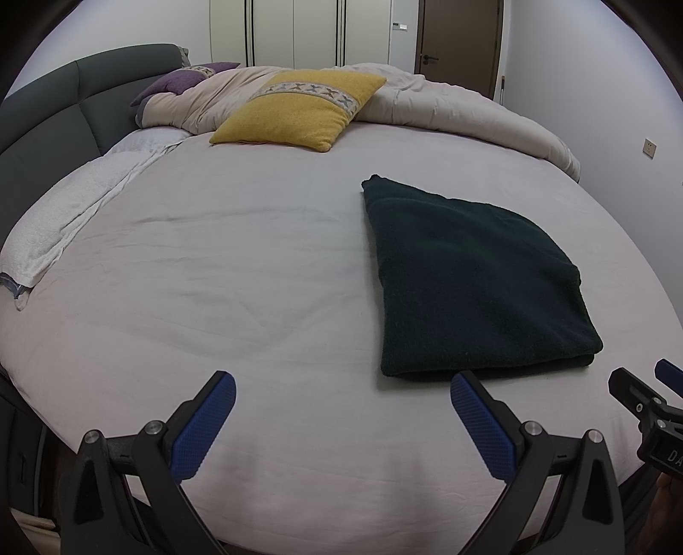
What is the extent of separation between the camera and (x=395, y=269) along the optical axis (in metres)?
0.22

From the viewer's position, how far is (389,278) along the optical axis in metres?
0.22

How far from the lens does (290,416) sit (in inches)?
6.70

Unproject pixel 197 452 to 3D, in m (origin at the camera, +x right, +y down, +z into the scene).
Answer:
(-0.048, 0.055, 0.068)

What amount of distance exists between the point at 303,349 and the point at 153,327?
160mm

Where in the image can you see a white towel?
(73, 214)

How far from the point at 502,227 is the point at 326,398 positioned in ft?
0.94

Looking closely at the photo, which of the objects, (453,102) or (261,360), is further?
(453,102)

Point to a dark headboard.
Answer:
[51, 124]

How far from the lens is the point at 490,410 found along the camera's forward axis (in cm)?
7.7

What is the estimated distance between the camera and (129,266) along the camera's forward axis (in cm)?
27.9

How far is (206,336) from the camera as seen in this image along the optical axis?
0.699ft

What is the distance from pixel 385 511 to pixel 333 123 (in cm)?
69.2

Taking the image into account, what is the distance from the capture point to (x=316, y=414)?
17.2 cm

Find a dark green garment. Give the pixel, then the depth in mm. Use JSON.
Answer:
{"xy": [470, 278], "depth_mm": 215}

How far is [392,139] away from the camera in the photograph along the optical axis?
0.61 m

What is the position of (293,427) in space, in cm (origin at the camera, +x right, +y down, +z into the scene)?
(-3.3, 9.5, 16.5)

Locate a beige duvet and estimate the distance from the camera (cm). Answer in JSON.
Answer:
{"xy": [448, 111], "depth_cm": 64.8}

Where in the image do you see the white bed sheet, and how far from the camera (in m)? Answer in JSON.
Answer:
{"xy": [235, 278], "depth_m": 0.262}

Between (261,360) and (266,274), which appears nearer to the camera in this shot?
(261,360)

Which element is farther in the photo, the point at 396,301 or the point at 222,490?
the point at 396,301

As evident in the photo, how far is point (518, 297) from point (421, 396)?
0.425 feet

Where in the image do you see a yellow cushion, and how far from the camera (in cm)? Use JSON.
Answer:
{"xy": [299, 111], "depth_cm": 53.4}
